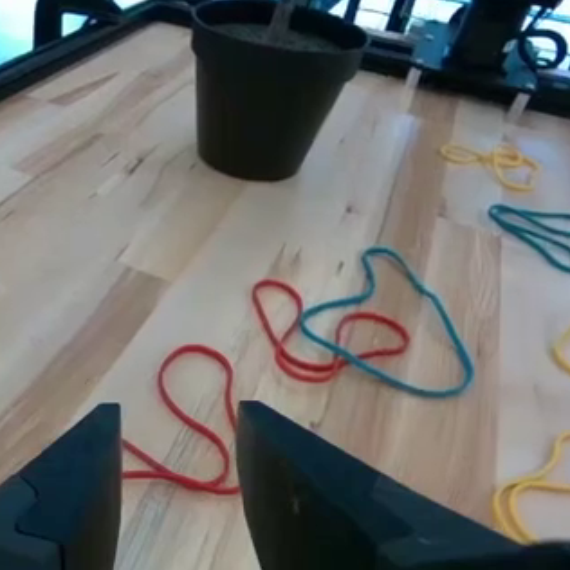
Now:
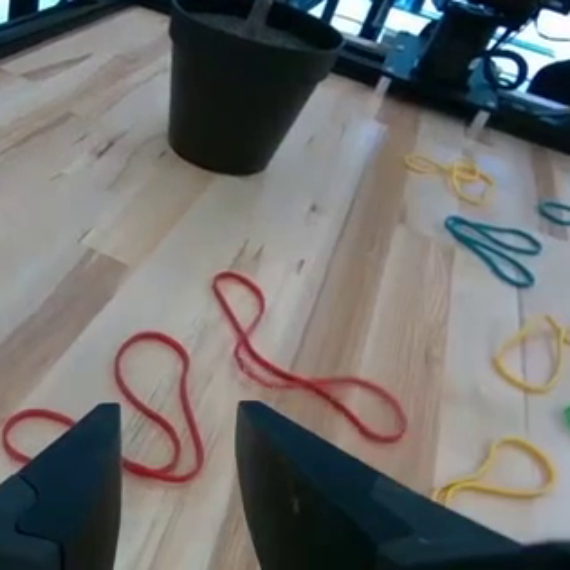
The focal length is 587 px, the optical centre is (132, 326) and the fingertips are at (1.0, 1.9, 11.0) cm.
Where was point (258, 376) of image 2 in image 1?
[304, 382]
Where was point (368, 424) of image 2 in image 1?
[422, 425]
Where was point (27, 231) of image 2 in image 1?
[65, 253]
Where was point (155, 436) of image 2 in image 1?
[203, 449]
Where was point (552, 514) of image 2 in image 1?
out of view
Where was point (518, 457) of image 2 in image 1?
out of view
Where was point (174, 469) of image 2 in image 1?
[224, 482]
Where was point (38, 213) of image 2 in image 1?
[74, 235]
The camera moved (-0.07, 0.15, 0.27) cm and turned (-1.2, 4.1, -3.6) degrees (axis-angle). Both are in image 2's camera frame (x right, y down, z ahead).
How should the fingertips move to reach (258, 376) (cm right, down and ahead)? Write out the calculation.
Same point in image 1: (304, 382)
Lens distortion: small
Without the rotation = (304, 382) rotated by (1.2, -4.1, 3.6) degrees = (256, 378)
Shift in x = 256 - 258 = -2 px, too small to triangulate
Depth by eye: about 29.0 cm
Right of the camera = (x - centre x) * depth / focal length = (258 - 132) * 29.0 / 587 = 6.2 cm
Down from the camera = (y - centre y) * depth / focal length = (376 - 326) * 29.0 / 587 = 2.5 cm
Offset = (right, down, depth) - fingertips = (6.2, 2.5, 29.0) - (1.0, 1.9, 11.0) = (5.2, 0.6, 18.0) cm
If I closed now, would that point be between the fingertips? no
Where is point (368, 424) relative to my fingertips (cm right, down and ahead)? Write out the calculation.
Same point in image 1: (422, 425)
Lens distortion: small
Without the rotation = (422, 425) rotated by (1.2, -4.1, 3.6) degrees = (364, 426)
Shift in x = 364 - 368 = -4 px, too small to triangulate
Depth by eye: about 28.0 cm
Right of the camera = (x - centre x) * depth / focal length = (368 - 132) * 28.0 / 587 = 11.3 cm
Down from the camera = (y - centre y) * depth / focal length = (424 - 326) * 28.0 / 587 = 4.7 cm
Offset = (right, down, depth) - fingertips = (11.3, 4.7, 28.0) - (1.0, 1.9, 11.0) = (10.3, 2.8, 17.0) cm
If I closed now, would that point be between the fingertips? no
